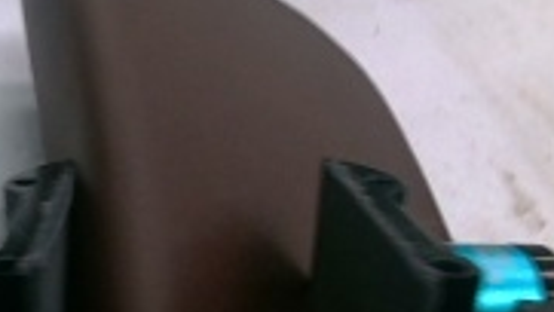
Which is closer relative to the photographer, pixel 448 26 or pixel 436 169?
pixel 436 169

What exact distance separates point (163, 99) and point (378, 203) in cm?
3.8

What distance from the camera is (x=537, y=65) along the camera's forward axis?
0.302m

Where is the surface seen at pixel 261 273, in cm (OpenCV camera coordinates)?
(-0.3, 1.8, 10.1)

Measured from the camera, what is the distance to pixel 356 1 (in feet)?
0.816

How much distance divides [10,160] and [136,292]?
54 millimetres

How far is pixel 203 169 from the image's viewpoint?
104 mm

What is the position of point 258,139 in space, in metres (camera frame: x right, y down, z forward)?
(-0.004, -0.003, 0.125)

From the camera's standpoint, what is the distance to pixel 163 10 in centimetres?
12.8

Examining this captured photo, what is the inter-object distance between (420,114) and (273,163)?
0.110 m

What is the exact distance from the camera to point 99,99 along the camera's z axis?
0.098m

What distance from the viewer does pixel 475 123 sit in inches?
9.45

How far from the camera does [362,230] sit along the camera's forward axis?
91mm

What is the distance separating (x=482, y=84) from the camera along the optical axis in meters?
0.262

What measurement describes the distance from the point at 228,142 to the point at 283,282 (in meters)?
0.027

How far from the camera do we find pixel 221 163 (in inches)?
4.32

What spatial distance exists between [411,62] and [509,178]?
0.050 meters

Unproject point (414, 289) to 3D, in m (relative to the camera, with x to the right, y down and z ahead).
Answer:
(0.015, 0.015, 0.078)

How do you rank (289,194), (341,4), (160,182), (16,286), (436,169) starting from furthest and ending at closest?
(341,4)
(436,169)
(289,194)
(160,182)
(16,286)

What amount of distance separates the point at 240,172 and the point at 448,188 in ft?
0.359

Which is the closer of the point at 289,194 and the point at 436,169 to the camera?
the point at 289,194

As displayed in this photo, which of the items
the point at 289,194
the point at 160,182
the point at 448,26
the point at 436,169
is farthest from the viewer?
the point at 448,26

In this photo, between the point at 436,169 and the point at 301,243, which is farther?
the point at 436,169
